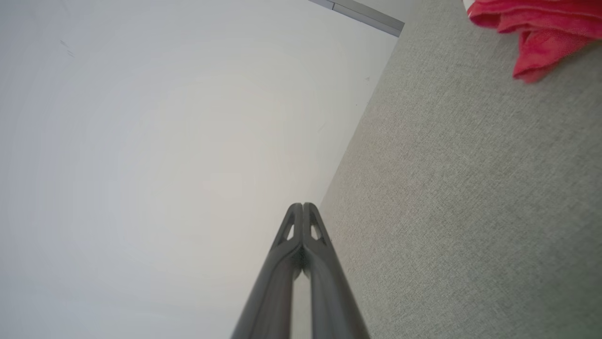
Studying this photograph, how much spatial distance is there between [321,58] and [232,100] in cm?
22.9

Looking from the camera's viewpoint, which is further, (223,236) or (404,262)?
(223,236)

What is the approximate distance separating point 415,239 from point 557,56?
150 millimetres

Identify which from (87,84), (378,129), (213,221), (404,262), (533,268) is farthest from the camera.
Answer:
(213,221)

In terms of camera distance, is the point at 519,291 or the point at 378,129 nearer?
the point at 519,291

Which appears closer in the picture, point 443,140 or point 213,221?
point 443,140

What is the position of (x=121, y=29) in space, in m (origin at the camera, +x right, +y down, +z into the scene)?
(-0.356, -0.276, 0.436)

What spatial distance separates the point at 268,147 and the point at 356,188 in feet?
1.06

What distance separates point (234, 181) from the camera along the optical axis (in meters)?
0.62

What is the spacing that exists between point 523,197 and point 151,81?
2.010ft

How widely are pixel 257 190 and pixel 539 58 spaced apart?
584 mm

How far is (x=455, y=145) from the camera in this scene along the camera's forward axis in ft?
0.59

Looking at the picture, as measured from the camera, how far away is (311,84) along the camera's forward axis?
0.55m

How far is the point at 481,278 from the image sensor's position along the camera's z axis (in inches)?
5.50

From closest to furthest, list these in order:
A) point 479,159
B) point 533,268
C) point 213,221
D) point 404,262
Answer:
point 533,268 < point 479,159 < point 404,262 < point 213,221

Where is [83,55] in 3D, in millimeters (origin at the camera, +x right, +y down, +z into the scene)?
(-440, -230, 441)

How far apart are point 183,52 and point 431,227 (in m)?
0.55

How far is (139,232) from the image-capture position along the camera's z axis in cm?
62.7

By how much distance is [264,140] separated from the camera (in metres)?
0.58

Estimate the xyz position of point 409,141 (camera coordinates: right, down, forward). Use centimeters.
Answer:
(11.0, -2.8, 23.4)

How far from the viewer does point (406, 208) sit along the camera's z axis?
0.701 ft

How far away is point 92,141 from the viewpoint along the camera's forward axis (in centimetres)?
51.5

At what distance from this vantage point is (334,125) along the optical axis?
0.60m
